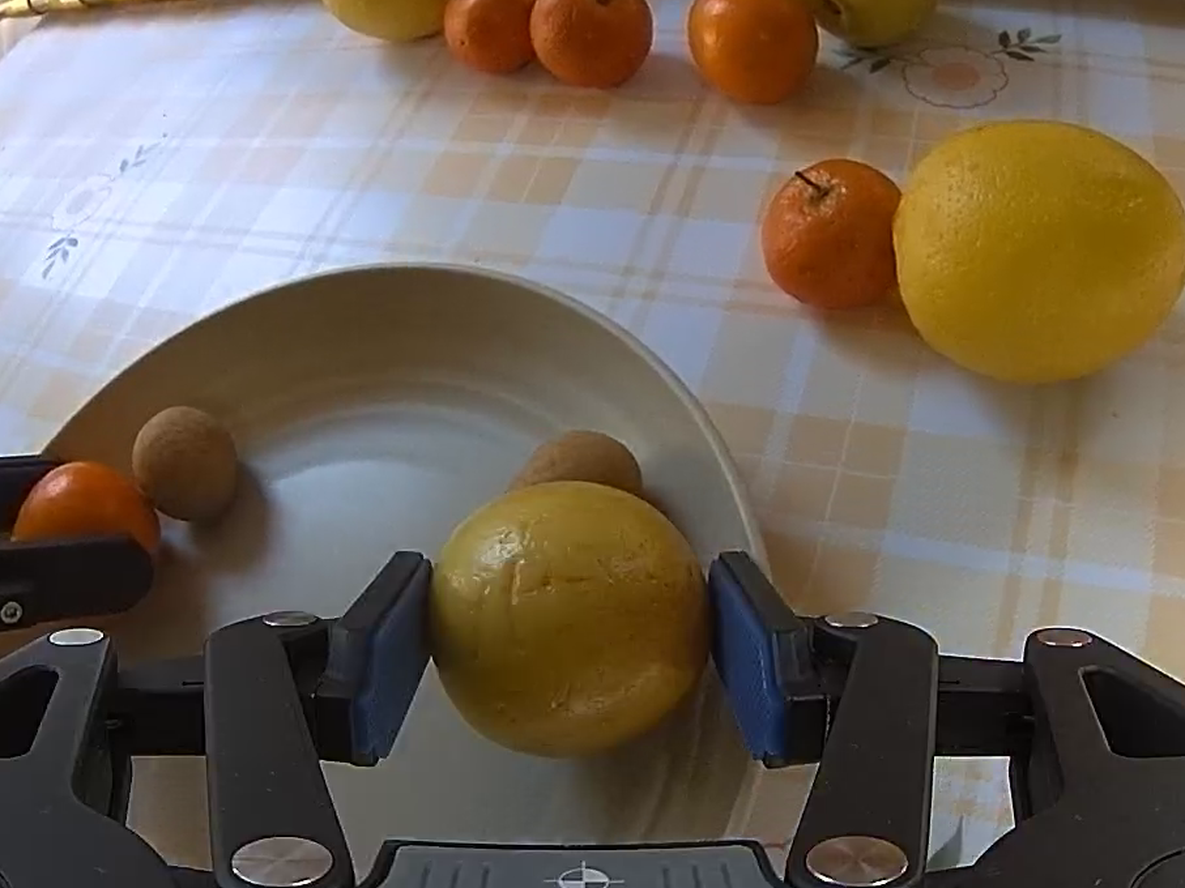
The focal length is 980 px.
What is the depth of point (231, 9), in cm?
41.8
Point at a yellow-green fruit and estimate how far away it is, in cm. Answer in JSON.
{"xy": [572, 618], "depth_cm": 11.9}
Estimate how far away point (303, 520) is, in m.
0.224
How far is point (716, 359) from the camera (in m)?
0.227
